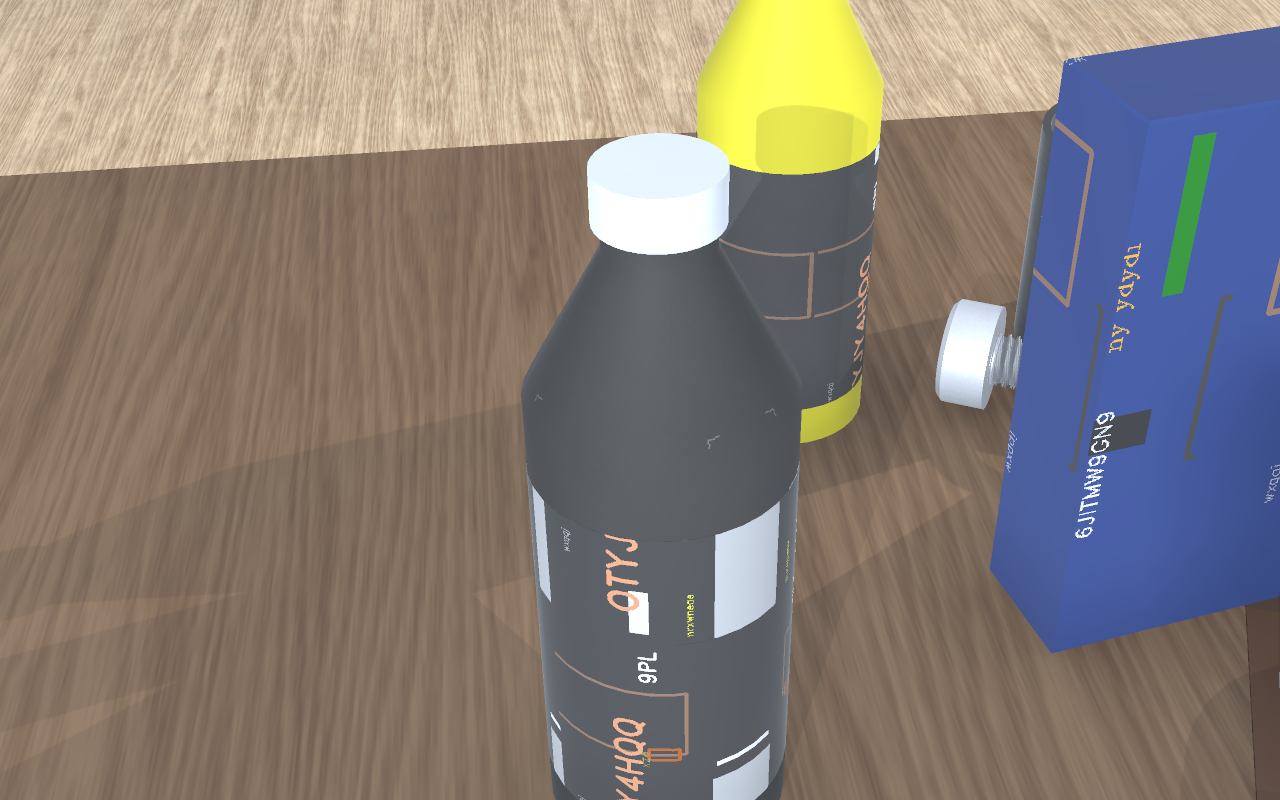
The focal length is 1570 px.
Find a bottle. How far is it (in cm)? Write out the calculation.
Position in the image: (663, 497)
Edge pixels: (526, 466), (798, 466)
Span in pixels = 798 − 526 = 272 px
Physical span ≈ 6.2 cm
Depth = focal length × physical span ÷ span in pixels = 1570 × 6.2 ÷ 272 = 35.8 cm
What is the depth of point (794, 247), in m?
0.515
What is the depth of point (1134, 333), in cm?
40.8
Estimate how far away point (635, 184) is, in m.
0.325
